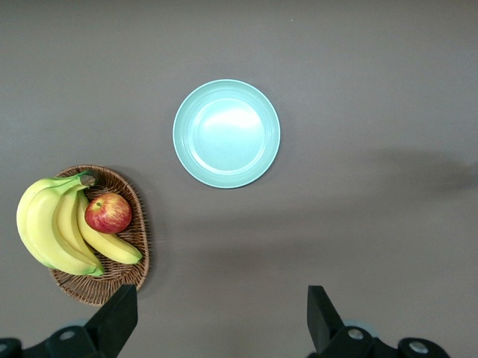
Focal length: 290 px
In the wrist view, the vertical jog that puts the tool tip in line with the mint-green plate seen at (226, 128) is 12.9 centimetres up.
